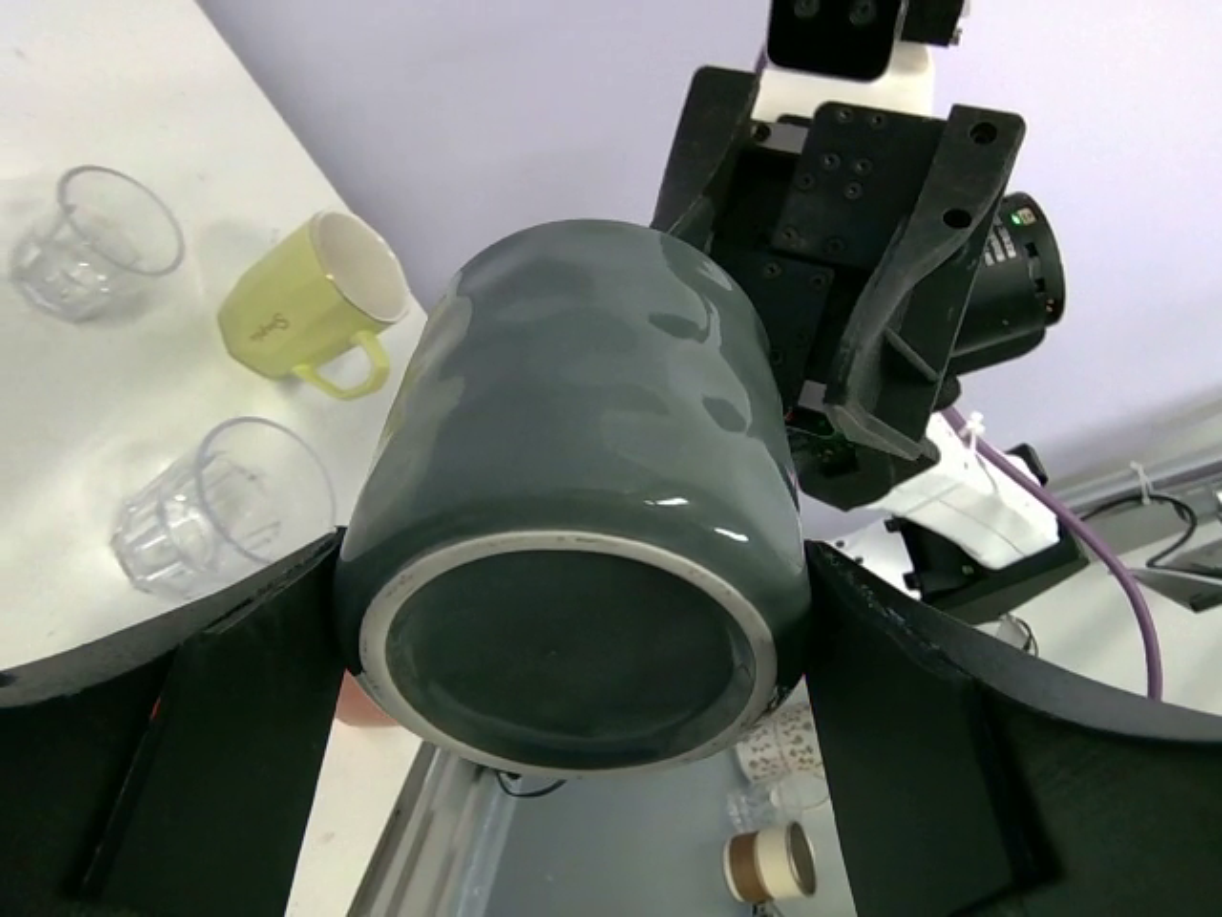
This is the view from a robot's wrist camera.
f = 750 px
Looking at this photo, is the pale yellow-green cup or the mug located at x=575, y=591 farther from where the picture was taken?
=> the pale yellow-green cup
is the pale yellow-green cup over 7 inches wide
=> no
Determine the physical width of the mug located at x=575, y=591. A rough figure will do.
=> approx. 3 inches
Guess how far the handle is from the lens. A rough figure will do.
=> approx. 20 inches
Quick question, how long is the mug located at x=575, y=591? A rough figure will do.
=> approx. 4 inches
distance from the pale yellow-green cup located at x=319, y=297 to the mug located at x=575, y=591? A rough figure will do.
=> approx. 16 inches
